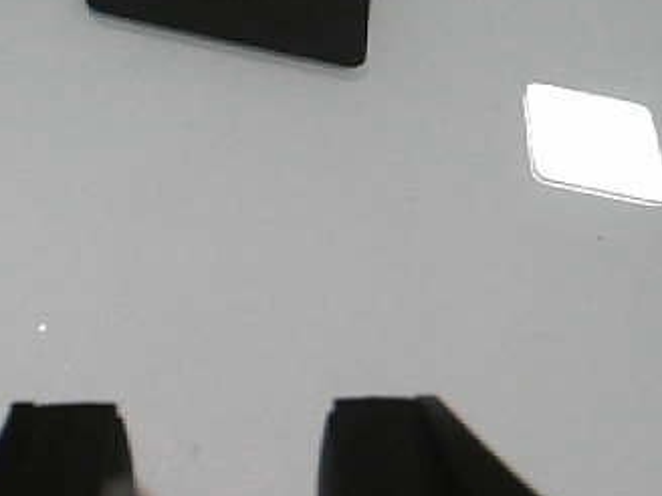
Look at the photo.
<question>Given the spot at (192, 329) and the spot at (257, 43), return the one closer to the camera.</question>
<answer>The spot at (192, 329)</answer>
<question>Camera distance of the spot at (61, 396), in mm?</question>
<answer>400 millimetres</answer>
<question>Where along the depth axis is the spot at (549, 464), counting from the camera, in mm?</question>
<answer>443 millimetres</answer>
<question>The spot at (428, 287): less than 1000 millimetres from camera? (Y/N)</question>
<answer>Y</answer>
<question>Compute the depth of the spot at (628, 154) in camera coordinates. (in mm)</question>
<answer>582 millimetres</answer>
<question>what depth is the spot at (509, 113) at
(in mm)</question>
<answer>580 millimetres</answer>
